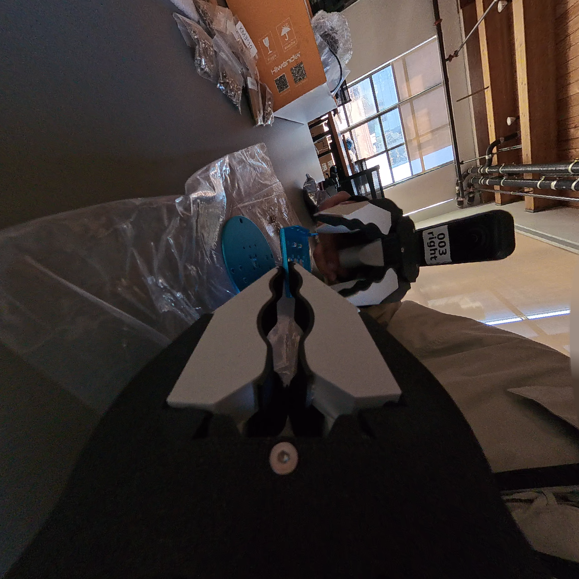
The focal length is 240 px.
Q: how much farther is the surface at (256, 175) compared to the surface at (93, 95)
Report lengths in m. Format: JSON
A: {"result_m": 0.15}
Q: how much farther is the surface at (552, 160) compared to the surface at (500, 292)
Report lengths in m. Format: JSON
A: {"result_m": 0.94}
Q: how much farther is the surface at (498, 33) compared to the surface at (220, 276)
Report lengths in m. Format: JSON
A: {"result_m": 3.61}
Q: is the camera less than 5 m away from the surface at (336, 127)
Format: JSON
A: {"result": true}
Q: Find the real distance, not the image one, between the surface at (500, 292) and the surface at (336, 127). Report lengths in m. Format: JSON
A: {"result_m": 2.37}
